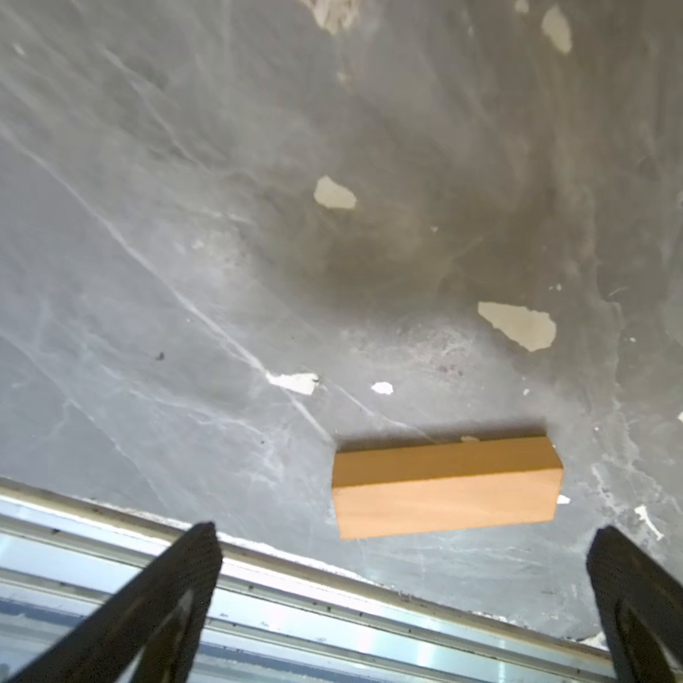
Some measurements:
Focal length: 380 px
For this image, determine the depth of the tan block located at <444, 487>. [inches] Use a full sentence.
As far as I can tell, the tan block located at <444, 487> is 4.8 in from the camera.
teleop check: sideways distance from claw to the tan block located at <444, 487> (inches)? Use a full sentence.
To be in line with the tan block located at <444, 487>, the fingertips should slide 0.6 in right.
